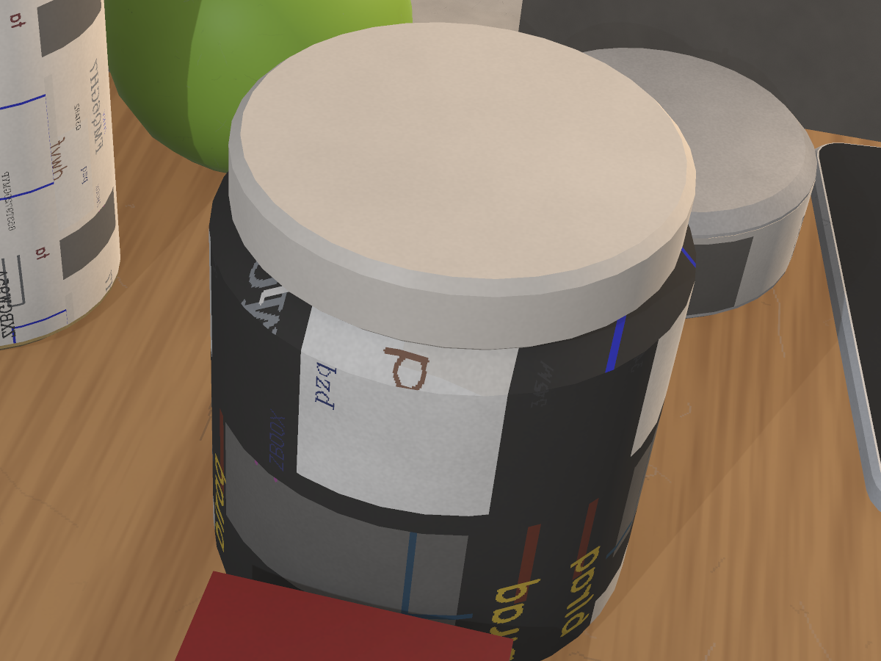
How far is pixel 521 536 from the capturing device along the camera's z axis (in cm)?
27.5

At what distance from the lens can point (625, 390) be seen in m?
0.26

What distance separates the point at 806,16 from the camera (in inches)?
51.39

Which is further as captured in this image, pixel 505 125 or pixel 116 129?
pixel 116 129

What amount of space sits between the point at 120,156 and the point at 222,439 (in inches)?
6.42

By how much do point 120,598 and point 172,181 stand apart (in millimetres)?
147

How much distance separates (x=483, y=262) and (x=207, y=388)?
14.0cm

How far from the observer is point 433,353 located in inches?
9.79

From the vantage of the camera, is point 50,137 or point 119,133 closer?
point 50,137

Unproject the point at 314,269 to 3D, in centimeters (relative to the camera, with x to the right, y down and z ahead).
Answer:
(-2.0, -1.0, 24.6)

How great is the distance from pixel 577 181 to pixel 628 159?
12 millimetres

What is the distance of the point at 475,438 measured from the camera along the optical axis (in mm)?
255

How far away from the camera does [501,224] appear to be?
0.25 metres

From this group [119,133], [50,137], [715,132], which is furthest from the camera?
[119,133]

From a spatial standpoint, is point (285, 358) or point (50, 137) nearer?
point (285, 358)

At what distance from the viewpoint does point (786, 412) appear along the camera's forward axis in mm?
377

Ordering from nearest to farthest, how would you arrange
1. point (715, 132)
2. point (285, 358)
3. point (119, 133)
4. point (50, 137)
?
point (285, 358)
point (50, 137)
point (715, 132)
point (119, 133)

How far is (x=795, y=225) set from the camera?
397mm

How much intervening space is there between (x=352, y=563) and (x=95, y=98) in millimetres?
130

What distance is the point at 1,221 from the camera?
34.1cm

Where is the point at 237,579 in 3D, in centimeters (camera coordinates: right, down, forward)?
(-3.8, 4.6, 28.4)

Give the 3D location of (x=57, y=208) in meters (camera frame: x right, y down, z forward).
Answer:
(-0.087, -0.028, 0.348)

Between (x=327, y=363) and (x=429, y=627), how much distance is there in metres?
0.06
